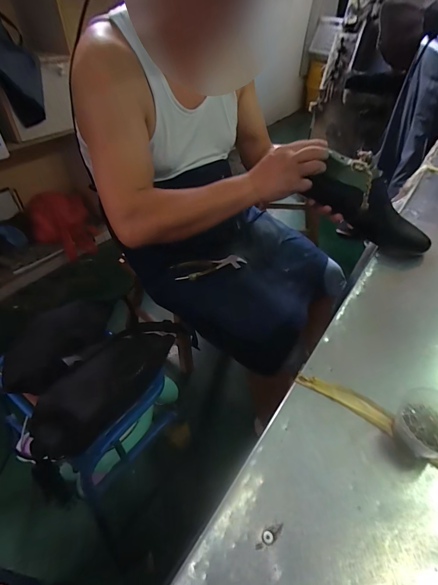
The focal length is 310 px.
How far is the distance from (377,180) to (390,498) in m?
0.464

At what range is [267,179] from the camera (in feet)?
1.729

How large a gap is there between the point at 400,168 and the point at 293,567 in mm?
1807

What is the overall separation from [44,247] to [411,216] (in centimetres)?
171.7

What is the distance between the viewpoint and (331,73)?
2004 mm

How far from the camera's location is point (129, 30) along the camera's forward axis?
54.2 centimetres

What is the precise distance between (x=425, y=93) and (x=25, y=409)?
1857 mm

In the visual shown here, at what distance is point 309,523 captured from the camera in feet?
0.914

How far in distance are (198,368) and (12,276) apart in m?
1.138

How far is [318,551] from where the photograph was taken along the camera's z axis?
264 millimetres

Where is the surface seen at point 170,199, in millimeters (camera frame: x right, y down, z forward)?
(-82, -157, 522)

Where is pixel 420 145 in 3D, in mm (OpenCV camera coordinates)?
(950, -691, 1453)

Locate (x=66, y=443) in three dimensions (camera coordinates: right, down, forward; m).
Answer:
(-0.235, 0.233, 0.475)

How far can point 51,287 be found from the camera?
1.676m

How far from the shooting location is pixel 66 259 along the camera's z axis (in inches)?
68.19

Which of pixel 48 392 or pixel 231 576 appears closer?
pixel 231 576

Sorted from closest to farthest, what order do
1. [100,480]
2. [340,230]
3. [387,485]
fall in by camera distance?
[387,485]
[100,480]
[340,230]

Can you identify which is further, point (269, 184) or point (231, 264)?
point (231, 264)

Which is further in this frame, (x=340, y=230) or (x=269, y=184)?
(x=340, y=230)

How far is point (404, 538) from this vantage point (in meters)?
0.270

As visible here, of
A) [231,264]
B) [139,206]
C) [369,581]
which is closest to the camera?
[369,581]

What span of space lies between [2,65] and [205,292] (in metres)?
1.273

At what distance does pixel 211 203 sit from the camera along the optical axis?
0.533 m
